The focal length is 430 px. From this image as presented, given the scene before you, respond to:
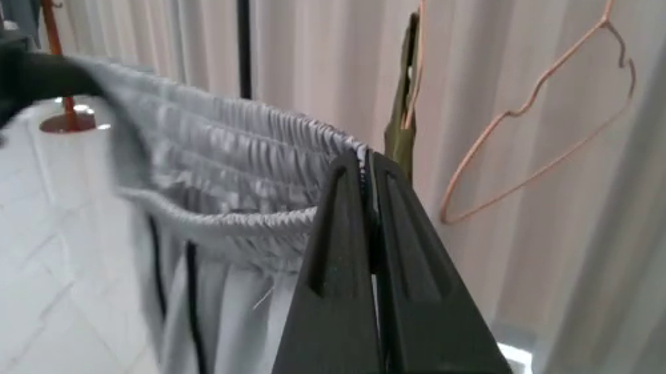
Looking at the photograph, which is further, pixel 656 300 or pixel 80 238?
pixel 80 238

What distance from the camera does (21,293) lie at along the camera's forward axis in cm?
147.4

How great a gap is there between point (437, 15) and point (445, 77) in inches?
6.76

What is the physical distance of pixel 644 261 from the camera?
102.9 centimetres

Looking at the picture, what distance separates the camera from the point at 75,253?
1665 millimetres

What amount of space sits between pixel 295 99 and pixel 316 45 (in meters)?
0.256

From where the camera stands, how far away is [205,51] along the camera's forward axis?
1.957 m

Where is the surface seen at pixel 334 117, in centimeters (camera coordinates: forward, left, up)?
(151.1, -0.7, 24.4)

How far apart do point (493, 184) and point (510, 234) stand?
0.507ft

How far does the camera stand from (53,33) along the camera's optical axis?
2.537m

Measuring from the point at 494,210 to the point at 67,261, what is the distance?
60.84 inches

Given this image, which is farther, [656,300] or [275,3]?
[275,3]

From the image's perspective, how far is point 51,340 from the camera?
1301 millimetres

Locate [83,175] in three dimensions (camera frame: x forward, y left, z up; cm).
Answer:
(219.4, 129.1, 6.3)

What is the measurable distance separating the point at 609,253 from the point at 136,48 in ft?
7.463

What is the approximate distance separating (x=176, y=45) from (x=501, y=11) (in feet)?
4.865

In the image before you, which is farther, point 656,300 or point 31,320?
point 31,320

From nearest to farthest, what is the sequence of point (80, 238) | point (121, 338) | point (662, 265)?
point (662, 265) → point (121, 338) → point (80, 238)

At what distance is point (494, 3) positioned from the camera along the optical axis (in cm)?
106.7

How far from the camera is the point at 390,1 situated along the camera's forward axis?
1278 mm

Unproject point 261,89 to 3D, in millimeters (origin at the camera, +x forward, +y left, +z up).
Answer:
(1763, 293, 402)

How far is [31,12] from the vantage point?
2.418 m

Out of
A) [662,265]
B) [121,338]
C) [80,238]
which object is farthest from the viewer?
[80,238]
